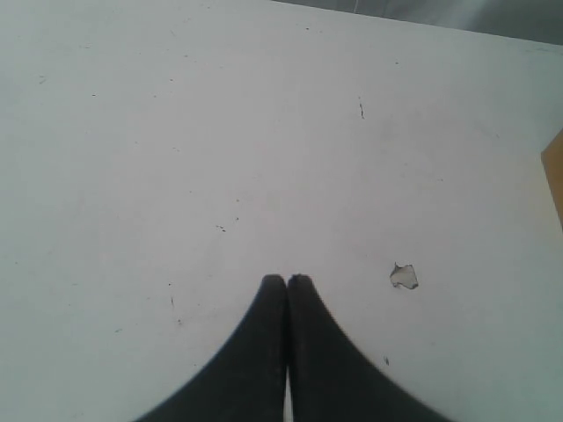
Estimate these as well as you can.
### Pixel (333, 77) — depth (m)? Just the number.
0.508

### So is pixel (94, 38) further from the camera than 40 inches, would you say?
no

